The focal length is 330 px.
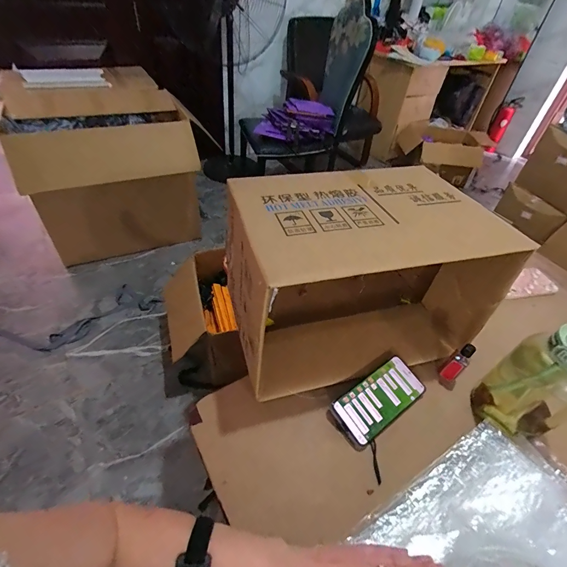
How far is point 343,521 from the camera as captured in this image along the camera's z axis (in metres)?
0.44

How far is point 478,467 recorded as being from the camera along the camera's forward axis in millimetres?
460

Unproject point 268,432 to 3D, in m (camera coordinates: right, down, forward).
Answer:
(-0.023, 0.228, 0.506)

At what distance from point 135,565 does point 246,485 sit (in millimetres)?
152

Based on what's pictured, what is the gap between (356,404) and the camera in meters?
0.53

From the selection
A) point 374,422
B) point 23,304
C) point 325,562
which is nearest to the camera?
point 325,562

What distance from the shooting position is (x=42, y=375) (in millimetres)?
1275

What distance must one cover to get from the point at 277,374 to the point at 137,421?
87.9 centimetres

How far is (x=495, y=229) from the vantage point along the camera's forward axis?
1.692 feet

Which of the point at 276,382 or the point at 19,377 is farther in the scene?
the point at 19,377

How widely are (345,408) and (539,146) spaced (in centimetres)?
226.5

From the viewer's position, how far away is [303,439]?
0.50 meters

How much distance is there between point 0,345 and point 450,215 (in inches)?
64.94

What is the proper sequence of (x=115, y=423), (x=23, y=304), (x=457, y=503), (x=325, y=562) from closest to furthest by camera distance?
1. (x=325, y=562)
2. (x=457, y=503)
3. (x=115, y=423)
4. (x=23, y=304)

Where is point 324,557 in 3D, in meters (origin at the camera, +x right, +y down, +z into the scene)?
(0.047, 0.313, 0.377)

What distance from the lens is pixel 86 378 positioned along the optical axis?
1.30m

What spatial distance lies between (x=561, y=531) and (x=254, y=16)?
8.015 ft

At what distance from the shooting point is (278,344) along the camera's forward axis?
589mm

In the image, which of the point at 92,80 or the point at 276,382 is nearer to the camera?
the point at 276,382

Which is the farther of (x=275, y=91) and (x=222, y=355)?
(x=275, y=91)

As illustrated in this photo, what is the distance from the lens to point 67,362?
1.32 m

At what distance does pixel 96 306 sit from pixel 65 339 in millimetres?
178

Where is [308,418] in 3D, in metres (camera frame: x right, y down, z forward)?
(0.040, 0.211, 0.517)
